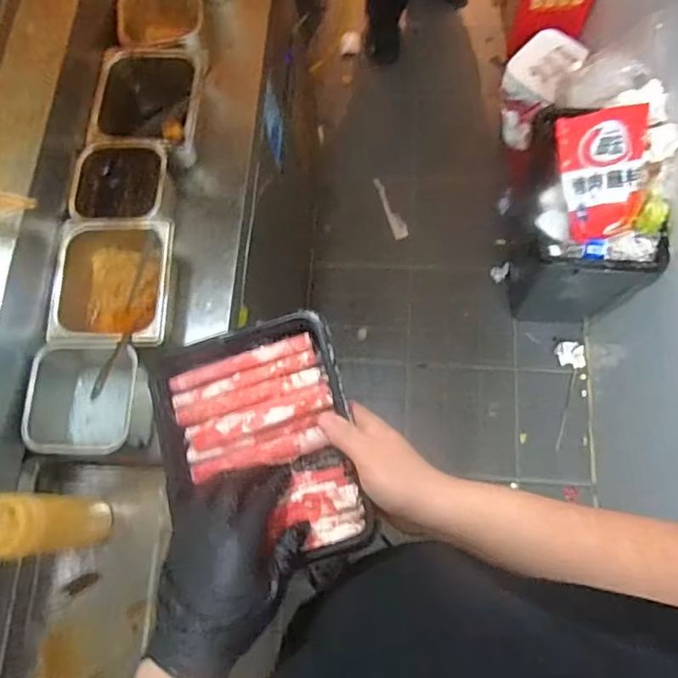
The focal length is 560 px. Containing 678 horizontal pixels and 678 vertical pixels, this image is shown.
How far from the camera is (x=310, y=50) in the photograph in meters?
1.80

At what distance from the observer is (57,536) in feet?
2.09

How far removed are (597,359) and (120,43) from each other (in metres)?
1.27

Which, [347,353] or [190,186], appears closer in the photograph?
[190,186]

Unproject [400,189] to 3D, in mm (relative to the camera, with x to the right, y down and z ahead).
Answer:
(188, -457, 1692)

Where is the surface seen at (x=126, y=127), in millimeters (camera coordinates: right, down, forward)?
(-337, -334, 878)

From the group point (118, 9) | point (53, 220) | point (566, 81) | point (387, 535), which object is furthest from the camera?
point (566, 81)

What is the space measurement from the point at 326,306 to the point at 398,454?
1.10m

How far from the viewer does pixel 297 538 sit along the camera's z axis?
1.472ft

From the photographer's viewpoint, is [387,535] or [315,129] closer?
[387,535]

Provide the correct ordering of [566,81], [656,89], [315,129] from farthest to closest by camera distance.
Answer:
[315,129] > [566,81] > [656,89]

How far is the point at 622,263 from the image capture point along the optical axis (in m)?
1.11

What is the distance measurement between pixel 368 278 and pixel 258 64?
71.1 centimetres

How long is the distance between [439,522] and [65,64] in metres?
0.78

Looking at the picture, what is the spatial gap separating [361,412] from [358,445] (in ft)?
0.15

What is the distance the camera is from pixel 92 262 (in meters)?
0.79

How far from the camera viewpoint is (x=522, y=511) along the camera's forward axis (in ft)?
1.36

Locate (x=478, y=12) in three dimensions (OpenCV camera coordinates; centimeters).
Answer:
(45.1, -105.4, 179.1)

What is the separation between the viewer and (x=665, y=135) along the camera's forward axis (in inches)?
41.66

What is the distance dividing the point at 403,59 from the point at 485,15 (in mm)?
342

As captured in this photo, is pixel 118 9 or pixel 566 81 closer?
pixel 118 9

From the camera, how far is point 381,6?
1677 millimetres

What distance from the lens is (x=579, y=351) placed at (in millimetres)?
1450
